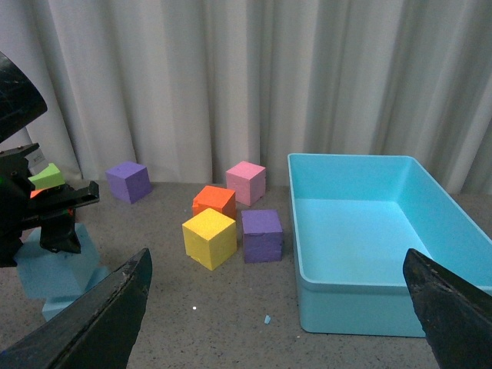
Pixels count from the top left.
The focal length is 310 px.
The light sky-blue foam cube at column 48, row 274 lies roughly 30.6 centimeters from the fingertips.
